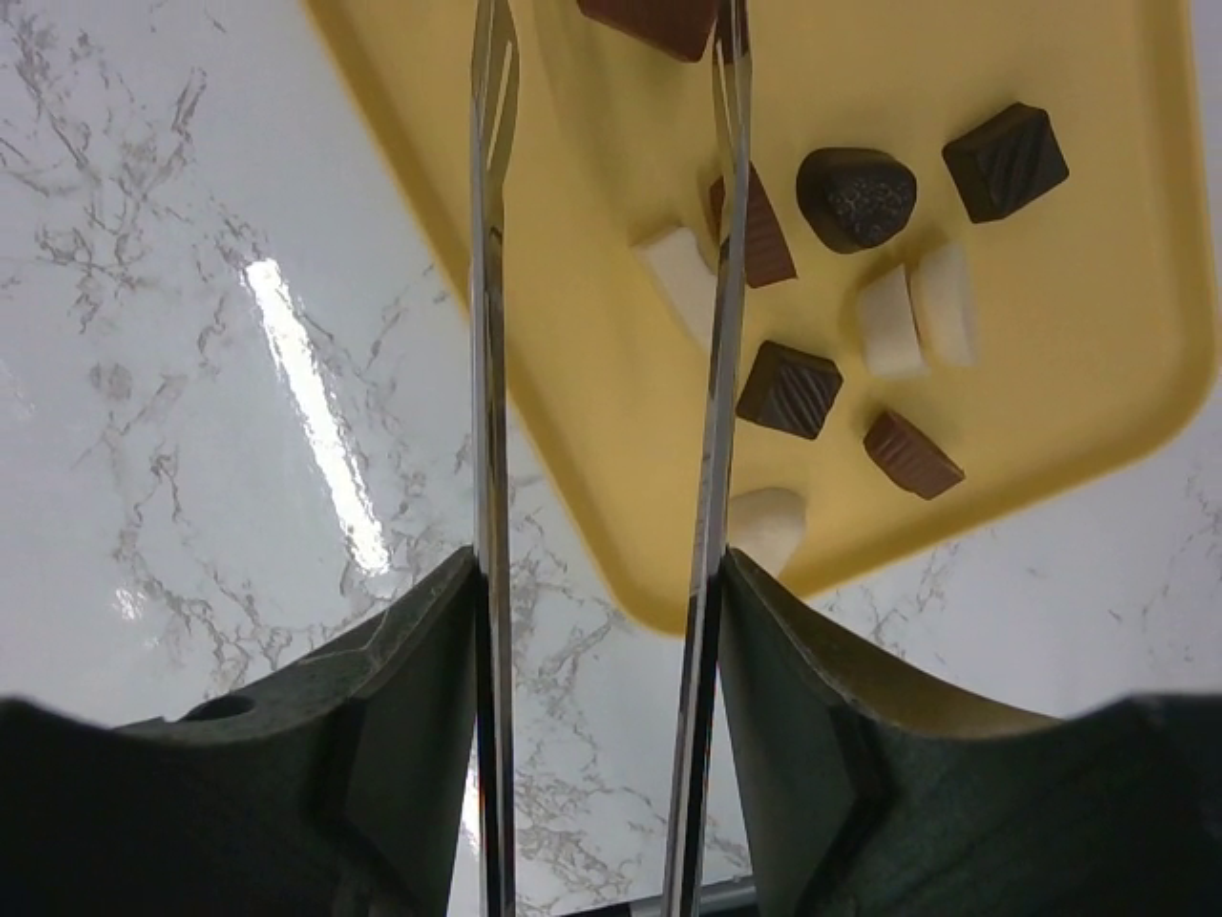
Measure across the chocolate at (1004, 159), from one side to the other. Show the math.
Real size ≈ 2.6 cm
Edge pixels: (983, 124), (1030, 201)
Size in the image = √((1030 - 983)² + (201 - 124)²) = 90 px
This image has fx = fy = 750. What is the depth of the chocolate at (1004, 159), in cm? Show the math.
Depth = focal length × real size / size in the image = 750 × 2.6 / 90 = 21.7 cm
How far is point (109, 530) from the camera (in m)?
0.25
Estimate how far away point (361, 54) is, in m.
0.20
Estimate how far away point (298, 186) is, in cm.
21.8
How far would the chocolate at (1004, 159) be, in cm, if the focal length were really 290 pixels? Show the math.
Depth = focal length × real size / size in the image = 290 × 2.6 / 90 = 8.4 cm
